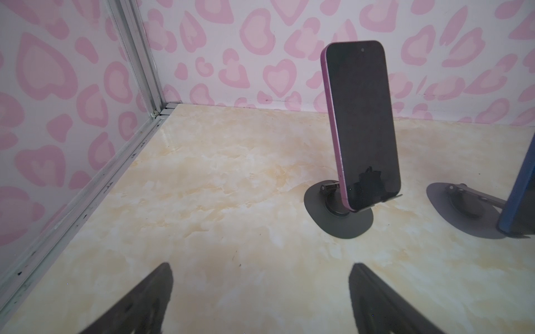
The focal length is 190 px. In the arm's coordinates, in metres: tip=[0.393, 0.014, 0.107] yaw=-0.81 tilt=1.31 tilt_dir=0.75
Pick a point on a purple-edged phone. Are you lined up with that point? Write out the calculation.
Purple-edged phone: pixel (361, 124)
Going straight down, the gripper lands at: (254, 324)
Gap right in the image ≈ 0.098 m
Gap up in the image ≈ 0.122 m
Image right, in the arm's axes = (cos(yaw), sin(yaw)) = (cos(-0.81), sin(-0.81)) = (0.689, -0.724)
Image up, in the arm's axes = (-sin(yaw), cos(yaw)) = (0.724, 0.689)
Move = gap right × image right + gap up × image up = 0.098 × (0.689, -0.724) + 0.122 × (0.724, 0.689) = (0.156, 0.013) m
Goal = tip + move = (0.393, 0.014) + (0.156, 0.013) = (0.549, 0.027) m
Distance to move = √(0.156² + 0.013²) = 0.157 m
Lined up (within 0.02 m)? 0.157 ≥ 0.02, so no
